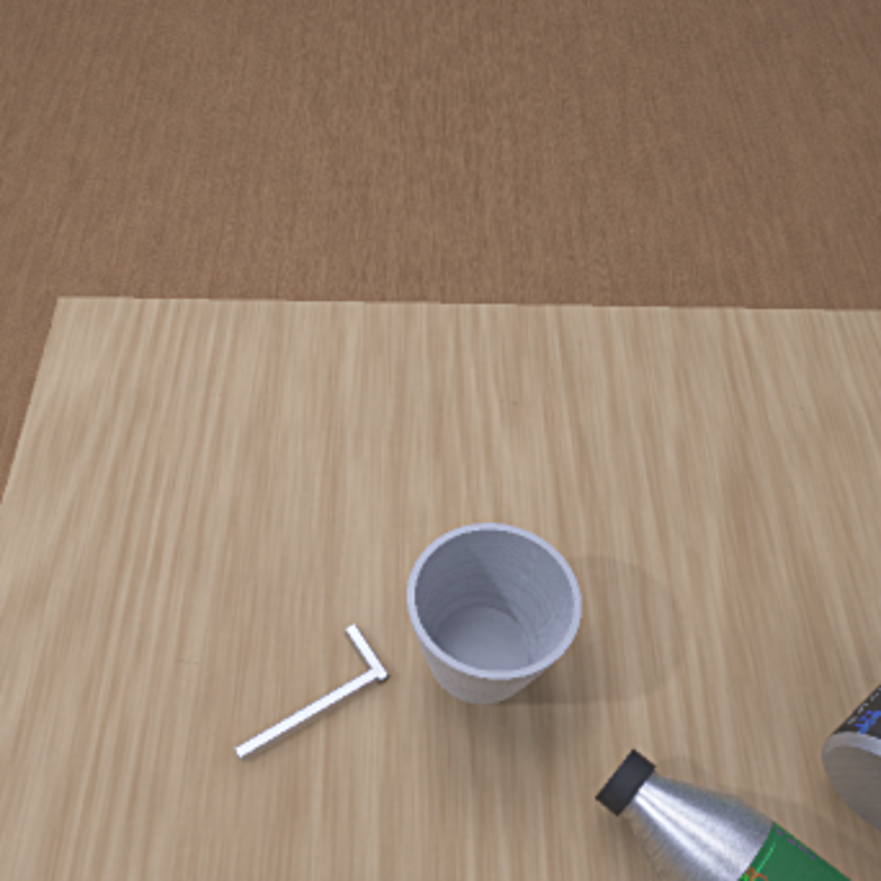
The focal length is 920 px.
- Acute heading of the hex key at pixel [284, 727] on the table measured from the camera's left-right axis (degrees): 34 degrees
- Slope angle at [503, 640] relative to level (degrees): 0 degrees
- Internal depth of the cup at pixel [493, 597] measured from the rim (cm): 6 centimetres
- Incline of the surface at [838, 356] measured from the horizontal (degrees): 0 degrees
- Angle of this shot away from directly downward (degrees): 37 degrees
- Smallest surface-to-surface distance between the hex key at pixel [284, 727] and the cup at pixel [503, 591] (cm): 2 centimetres
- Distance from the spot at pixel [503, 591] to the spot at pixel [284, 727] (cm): 13 centimetres
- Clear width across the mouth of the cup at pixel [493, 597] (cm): 8 centimetres
